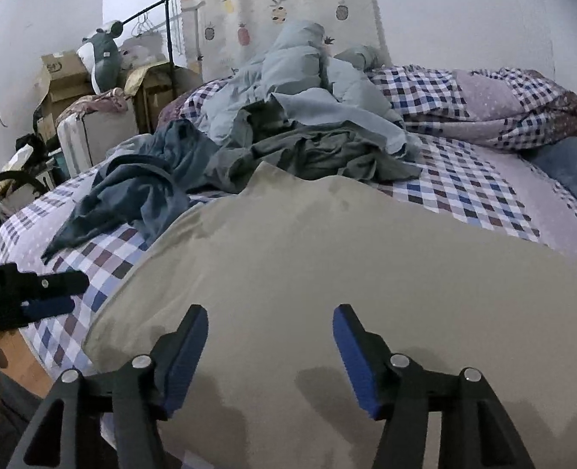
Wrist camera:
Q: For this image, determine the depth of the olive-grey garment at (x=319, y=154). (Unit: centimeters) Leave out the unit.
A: 41.0
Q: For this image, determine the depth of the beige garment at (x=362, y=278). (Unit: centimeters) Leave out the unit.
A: 21.7
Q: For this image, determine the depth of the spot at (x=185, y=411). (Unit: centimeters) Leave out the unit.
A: 13.8
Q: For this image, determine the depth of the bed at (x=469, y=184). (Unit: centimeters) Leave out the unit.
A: 42.8
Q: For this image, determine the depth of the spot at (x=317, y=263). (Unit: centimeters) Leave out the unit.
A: 23.3
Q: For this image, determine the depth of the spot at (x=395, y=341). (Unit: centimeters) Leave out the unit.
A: 16.9
